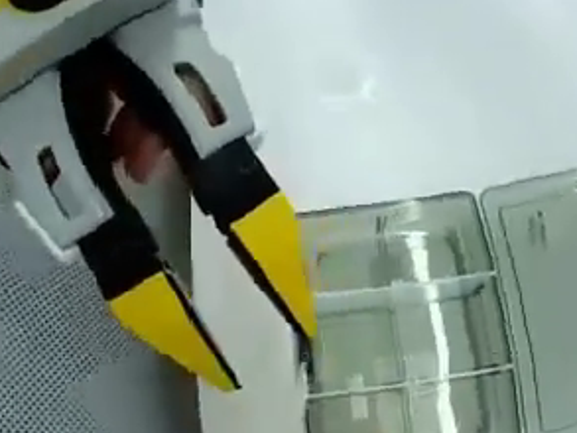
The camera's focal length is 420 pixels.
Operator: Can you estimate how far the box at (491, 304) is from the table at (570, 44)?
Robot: They're about 0.316 m apart.
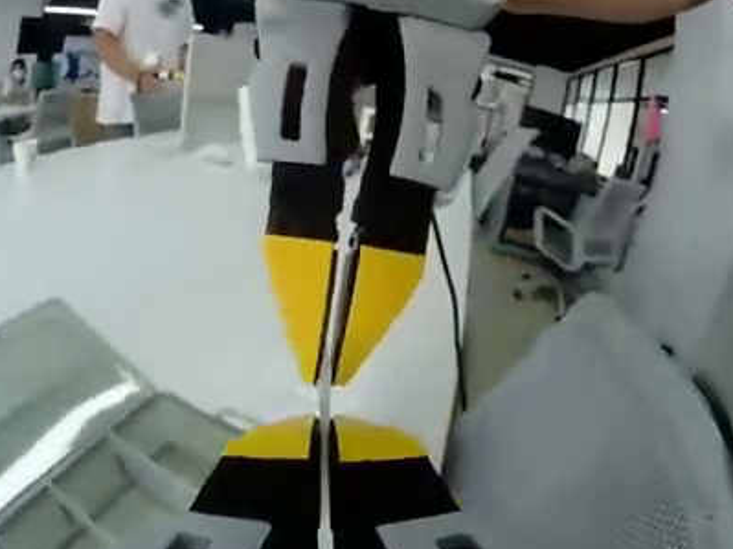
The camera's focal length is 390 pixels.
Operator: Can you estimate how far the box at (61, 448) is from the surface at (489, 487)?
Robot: They're about 0.278 m apart.
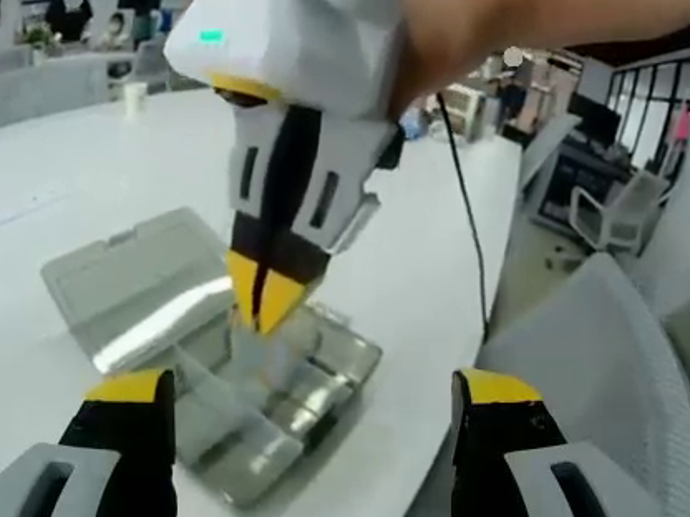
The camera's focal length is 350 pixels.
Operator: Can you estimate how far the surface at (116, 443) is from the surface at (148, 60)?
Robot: They're about 2.972 m apart.
